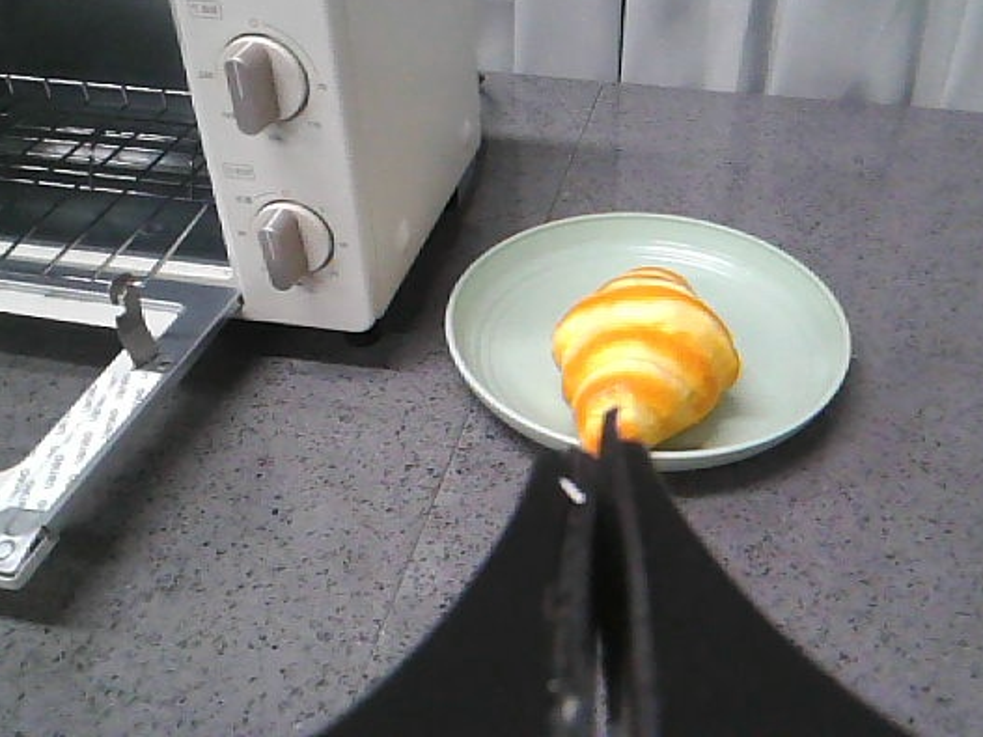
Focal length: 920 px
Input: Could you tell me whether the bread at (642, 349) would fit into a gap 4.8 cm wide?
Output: no
